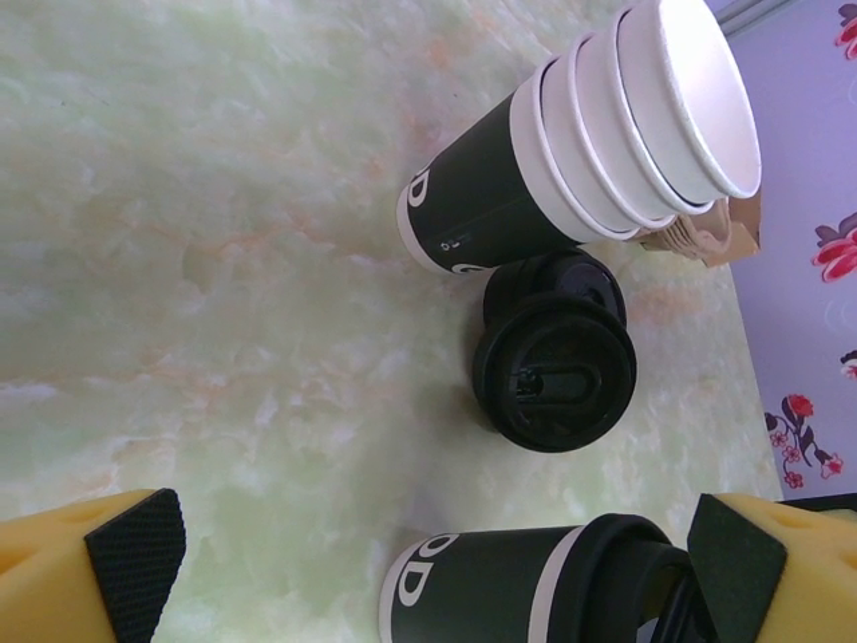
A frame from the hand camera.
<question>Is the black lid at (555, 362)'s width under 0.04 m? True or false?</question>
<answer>False.</answer>
